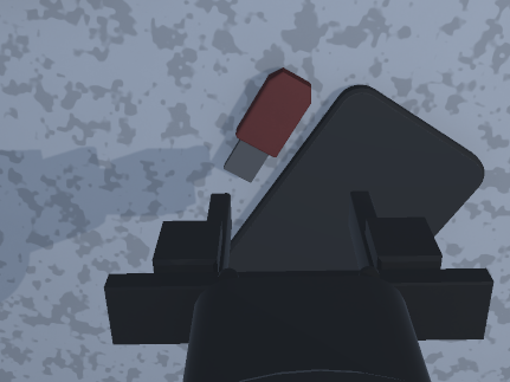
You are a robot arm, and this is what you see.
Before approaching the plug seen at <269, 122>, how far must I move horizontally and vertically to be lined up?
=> Left by 6 mm, up by 2 mm
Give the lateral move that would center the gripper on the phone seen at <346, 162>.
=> Right by 28 mm
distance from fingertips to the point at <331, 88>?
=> 78 mm
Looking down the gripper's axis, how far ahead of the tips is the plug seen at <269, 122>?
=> 63 mm
